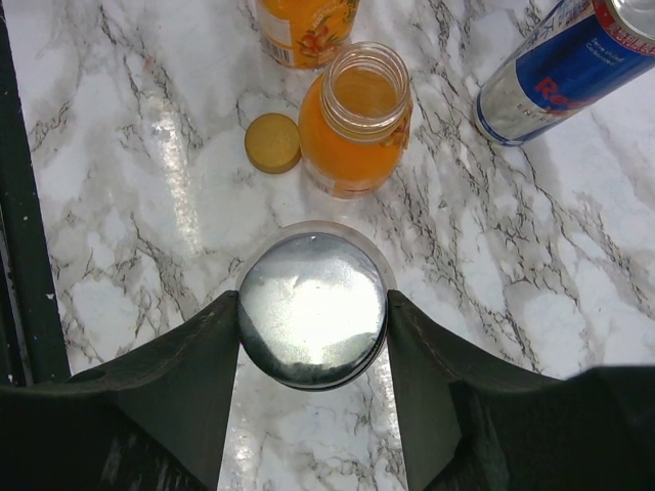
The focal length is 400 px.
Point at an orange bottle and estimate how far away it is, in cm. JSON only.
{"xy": [305, 33], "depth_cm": 24.1}
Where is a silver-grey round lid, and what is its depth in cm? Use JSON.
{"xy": [312, 297], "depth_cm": 13.2}
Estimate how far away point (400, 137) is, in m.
0.200
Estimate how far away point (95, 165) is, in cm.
27.7
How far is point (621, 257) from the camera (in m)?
0.288
